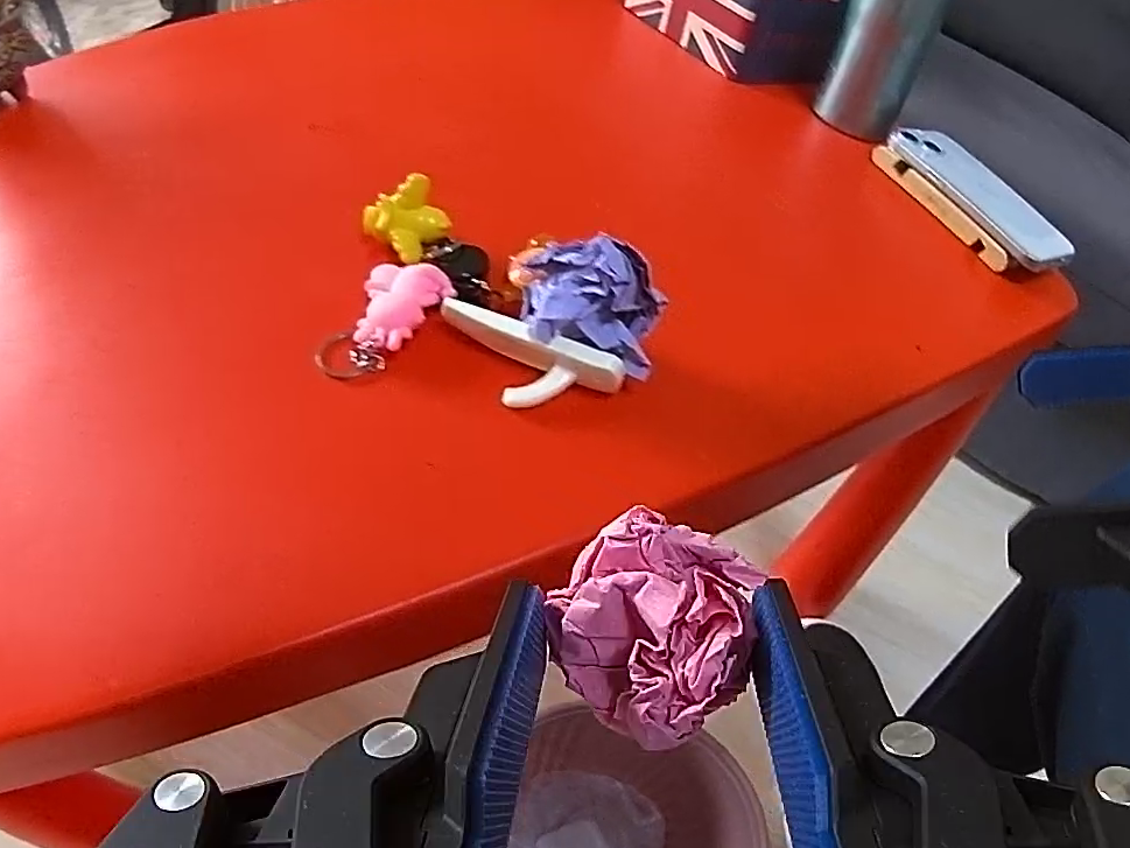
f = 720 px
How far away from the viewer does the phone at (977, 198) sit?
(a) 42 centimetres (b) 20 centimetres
(a) 42 centimetres
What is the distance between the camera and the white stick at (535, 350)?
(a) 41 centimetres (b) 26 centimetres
(b) 26 centimetres
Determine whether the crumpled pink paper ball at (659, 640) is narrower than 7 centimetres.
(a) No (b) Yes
(b) Yes
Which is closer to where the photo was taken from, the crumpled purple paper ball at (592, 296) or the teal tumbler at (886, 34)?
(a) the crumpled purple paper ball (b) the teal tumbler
(a) the crumpled purple paper ball
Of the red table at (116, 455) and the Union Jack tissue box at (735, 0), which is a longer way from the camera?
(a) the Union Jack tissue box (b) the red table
(a) the Union Jack tissue box
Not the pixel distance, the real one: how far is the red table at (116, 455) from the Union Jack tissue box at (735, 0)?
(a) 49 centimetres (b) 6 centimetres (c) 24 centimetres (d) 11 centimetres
(a) 49 centimetres
